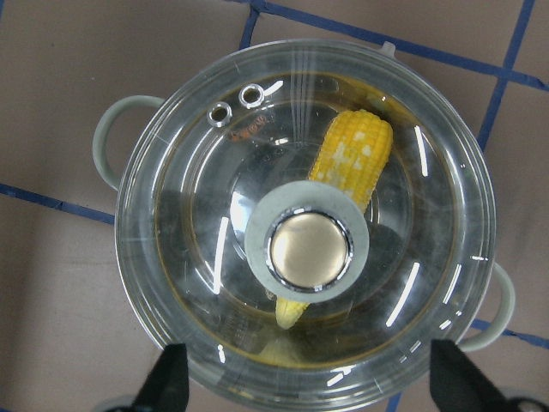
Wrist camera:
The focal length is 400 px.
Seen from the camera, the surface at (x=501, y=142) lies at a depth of 38 cm.
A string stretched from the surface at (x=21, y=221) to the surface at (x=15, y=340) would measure 13 cm.
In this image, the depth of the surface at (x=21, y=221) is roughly 41 cm.
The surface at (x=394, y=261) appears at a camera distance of 34 cm.
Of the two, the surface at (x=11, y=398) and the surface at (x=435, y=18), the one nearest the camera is the surface at (x=435, y=18).
